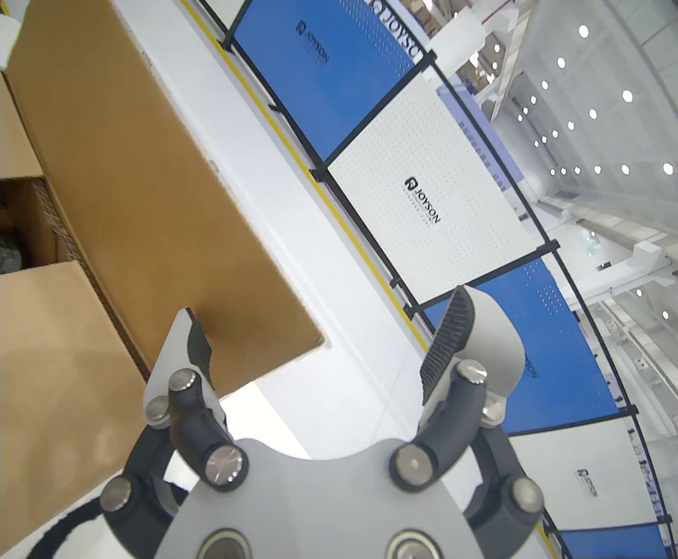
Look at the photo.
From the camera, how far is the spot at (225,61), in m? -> About 2.05 m
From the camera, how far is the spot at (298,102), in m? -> About 2.17 m
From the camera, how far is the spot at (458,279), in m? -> About 2.05 m
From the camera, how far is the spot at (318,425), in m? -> About 1.15 m
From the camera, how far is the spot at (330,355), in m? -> About 1.38 m
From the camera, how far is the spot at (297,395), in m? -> About 1.14 m
